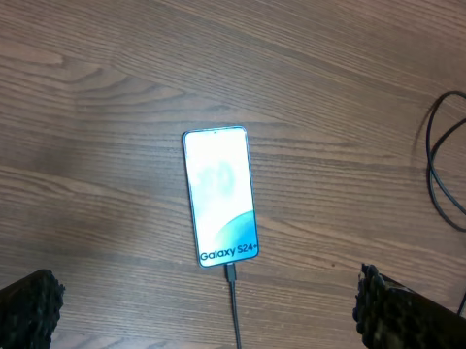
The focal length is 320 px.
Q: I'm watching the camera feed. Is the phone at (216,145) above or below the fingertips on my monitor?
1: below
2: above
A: 2: above
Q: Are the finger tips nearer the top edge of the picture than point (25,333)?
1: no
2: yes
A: 2: yes
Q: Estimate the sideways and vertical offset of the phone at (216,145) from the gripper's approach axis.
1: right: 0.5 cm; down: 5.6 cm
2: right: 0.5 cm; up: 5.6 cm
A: 1: right: 0.5 cm; down: 5.6 cm
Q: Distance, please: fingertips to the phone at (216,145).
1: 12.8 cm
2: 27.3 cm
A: 2: 27.3 cm
